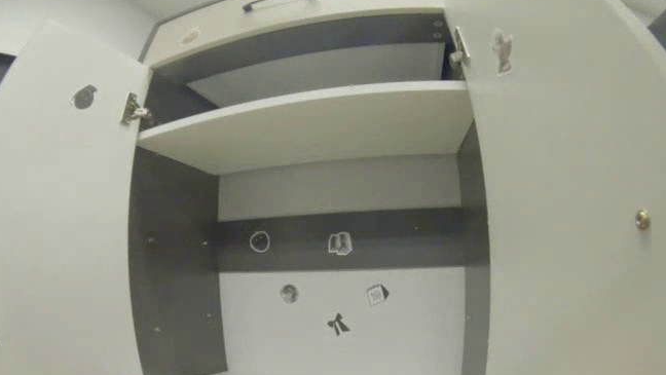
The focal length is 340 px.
Looking at this photo, what's the depth of the point at x=184, y=72? I need it in mm.
523 millimeters
How far away does the point at x=484, y=121 sit from the point where this was shot? I need it in mm.
298 millimeters
Which of the point at x=209, y=366 and the point at x=68, y=303 is at the greater distance from the camera?
The point at x=209, y=366
how far the point at x=484, y=121 from the point at x=435, y=242
I need it in mm.
335 millimeters
what is distance of the point at x=180, y=184 to the camera
I need it in mm.
577 millimeters
